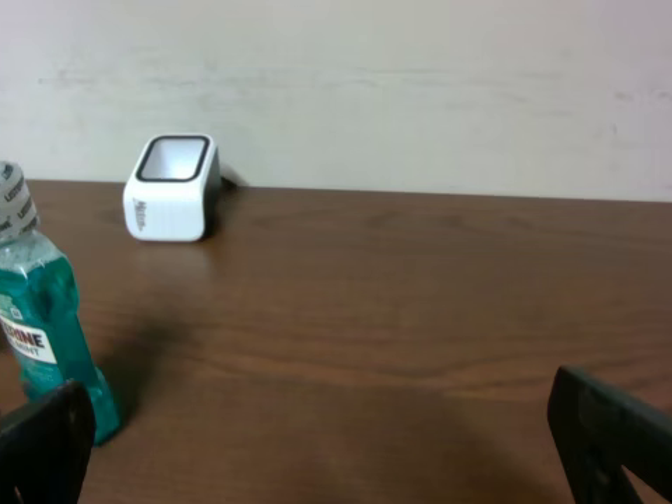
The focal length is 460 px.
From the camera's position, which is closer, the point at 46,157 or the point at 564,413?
the point at 564,413

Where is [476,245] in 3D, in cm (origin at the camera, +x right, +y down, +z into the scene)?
(14.7, -0.7, 48.4)

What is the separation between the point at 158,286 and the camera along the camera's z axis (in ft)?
1.36

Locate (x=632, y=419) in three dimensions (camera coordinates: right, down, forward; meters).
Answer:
(0.047, 0.027, 0.075)

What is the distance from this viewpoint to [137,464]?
26.2 cm

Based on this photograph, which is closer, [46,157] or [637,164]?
[637,164]

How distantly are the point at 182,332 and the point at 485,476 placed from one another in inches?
9.45

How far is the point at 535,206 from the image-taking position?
0.57 m

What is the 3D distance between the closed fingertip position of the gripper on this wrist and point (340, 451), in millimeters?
198

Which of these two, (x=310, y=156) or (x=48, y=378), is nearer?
(x=48, y=378)

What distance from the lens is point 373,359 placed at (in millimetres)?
339

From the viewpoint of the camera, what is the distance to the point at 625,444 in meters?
0.08

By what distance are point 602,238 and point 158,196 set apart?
47.1cm

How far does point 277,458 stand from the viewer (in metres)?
0.27

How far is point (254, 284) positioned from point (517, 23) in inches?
15.59

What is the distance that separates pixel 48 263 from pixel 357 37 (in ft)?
1.39

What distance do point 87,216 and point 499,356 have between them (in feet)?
1.59

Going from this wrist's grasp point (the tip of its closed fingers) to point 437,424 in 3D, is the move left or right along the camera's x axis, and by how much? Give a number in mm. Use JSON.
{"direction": "right", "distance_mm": 69}

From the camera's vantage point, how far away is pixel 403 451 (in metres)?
0.27

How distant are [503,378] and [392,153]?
0.34 meters

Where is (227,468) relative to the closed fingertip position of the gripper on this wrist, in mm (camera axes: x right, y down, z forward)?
(-58, 92, 168)

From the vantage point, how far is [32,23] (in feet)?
1.77

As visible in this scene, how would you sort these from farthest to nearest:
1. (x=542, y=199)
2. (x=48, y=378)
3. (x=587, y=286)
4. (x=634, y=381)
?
1. (x=542, y=199)
2. (x=587, y=286)
3. (x=634, y=381)
4. (x=48, y=378)

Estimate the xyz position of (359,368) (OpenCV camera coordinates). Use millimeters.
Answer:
(16, 84, 331)

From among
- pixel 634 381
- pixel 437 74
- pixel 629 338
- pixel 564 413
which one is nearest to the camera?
pixel 564 413

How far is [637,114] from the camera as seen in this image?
0.53 meters

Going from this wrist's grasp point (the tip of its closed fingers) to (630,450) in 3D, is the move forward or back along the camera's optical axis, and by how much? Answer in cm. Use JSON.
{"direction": "back", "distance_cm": 1.9}
